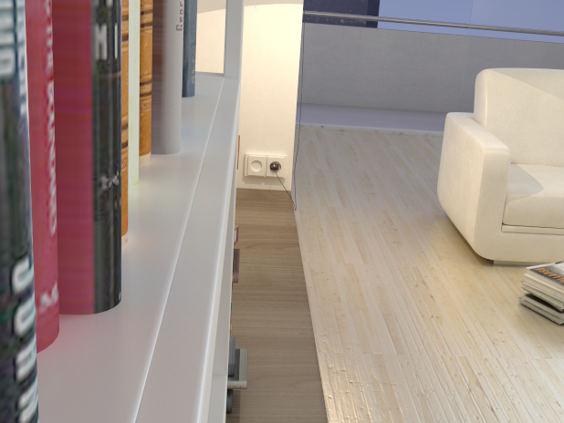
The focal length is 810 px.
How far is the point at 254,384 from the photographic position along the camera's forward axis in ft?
7.23

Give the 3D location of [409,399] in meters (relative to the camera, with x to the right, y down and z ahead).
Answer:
(0.40, 0.59, 2.49)

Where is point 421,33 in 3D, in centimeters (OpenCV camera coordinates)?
(131, -168, 759)

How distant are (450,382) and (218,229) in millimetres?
2260

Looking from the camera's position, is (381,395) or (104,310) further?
(381,395)

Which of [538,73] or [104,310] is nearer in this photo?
[104,310]

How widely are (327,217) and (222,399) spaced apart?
313 cm

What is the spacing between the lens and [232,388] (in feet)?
6.70

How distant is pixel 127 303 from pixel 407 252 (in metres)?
3.52

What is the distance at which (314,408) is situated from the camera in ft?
6.86

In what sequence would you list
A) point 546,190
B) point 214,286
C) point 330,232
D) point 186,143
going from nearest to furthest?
point 214,286 → point 186,143 → point 546,190 → point 330,232

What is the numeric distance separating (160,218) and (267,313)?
218cm

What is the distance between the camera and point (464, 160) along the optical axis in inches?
152

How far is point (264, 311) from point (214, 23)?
1756mm

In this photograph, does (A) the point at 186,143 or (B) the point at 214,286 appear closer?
(B) the point at 214,286

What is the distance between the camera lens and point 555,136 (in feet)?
13.5

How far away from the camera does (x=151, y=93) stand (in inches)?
25.7

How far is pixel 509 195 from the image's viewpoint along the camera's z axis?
3.62m

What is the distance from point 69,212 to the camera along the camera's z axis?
0.35 metres

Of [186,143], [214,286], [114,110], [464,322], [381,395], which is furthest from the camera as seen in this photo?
[464,322]

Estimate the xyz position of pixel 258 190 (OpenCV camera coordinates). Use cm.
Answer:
(-12, -11, 413)

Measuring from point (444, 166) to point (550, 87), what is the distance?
68 cm

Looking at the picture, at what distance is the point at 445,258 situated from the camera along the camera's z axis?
3782 mm
